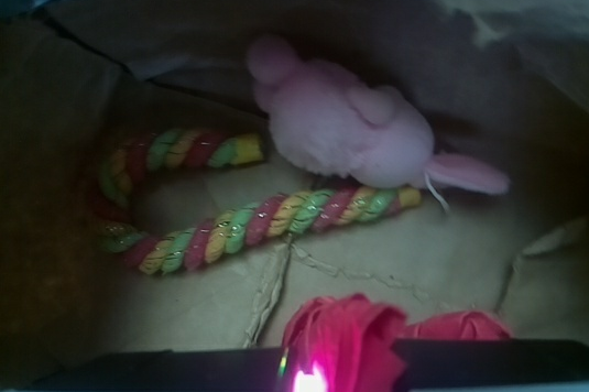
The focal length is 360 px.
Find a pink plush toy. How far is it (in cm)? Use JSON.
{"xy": [335, 126], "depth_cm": 12.5}
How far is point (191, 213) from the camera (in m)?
0.178
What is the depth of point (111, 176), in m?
0.163
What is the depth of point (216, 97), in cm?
17.4
